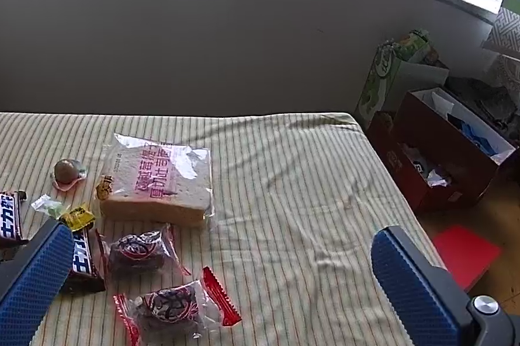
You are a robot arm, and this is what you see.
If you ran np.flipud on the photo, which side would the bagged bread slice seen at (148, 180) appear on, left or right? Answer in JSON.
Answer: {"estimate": "left"}
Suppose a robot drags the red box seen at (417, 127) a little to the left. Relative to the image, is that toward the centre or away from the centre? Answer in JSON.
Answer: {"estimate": "toward the centre"}
